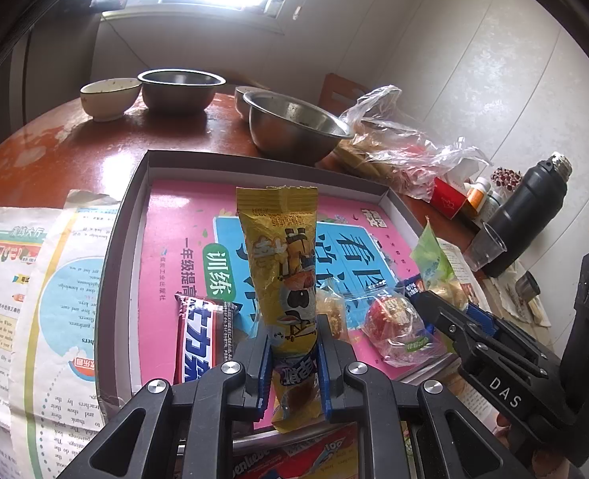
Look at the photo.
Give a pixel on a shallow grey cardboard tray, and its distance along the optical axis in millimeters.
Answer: x=124, y=208, 134 mm
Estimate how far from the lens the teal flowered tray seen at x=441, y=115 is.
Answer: Not visible.
